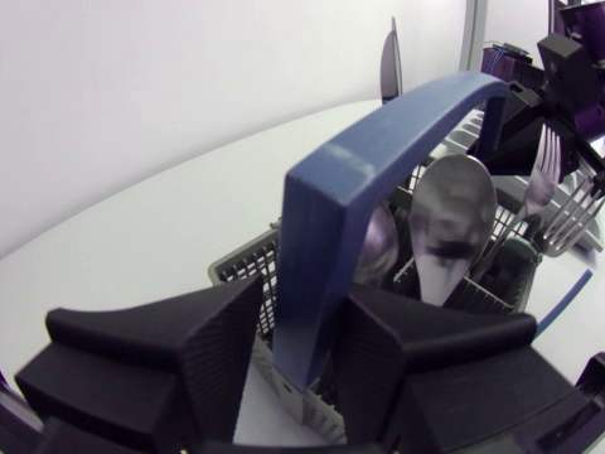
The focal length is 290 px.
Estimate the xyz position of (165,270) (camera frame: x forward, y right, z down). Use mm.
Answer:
(292, -152, 51)

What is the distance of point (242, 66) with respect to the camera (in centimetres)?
47.2

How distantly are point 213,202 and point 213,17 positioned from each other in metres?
0.326

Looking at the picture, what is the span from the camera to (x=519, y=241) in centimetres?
19.7

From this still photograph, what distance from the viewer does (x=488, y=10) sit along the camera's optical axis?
47.94 inches

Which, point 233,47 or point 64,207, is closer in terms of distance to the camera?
point 64,207

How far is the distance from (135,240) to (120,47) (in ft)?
0.952

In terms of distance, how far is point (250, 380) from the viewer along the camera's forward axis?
0.210 m

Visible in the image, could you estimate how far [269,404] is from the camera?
0.195 m

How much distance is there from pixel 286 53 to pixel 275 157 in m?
0.248

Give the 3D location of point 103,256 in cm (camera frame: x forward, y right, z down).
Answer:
(30.0, -25.1, 4.3)

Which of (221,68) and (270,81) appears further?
(270,81)

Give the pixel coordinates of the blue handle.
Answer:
(378, 139)

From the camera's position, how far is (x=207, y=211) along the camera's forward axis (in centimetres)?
37.0

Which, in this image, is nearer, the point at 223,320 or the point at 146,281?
the point at 223,320

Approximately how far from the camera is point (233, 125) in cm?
53.2

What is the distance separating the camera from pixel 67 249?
30.3 cm

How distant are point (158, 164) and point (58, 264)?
252 millimetres
